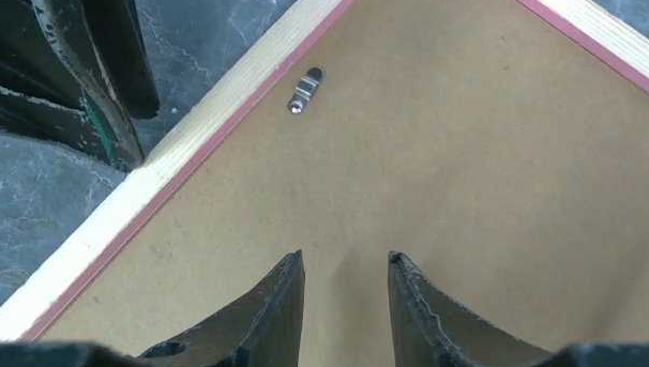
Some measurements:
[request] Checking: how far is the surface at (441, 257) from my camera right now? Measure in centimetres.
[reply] Approximately 18.9 centimetres
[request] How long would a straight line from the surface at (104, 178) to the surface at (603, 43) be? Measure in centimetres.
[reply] Approximately 22.8 centimetres
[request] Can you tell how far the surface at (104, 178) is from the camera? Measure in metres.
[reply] Approximately 0.217 metres
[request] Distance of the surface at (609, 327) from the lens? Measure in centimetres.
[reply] Approximately 18.0 centimetres
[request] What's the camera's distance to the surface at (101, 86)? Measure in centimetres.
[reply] Approximately 15.2 centimetres
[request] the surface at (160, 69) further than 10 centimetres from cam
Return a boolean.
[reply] True
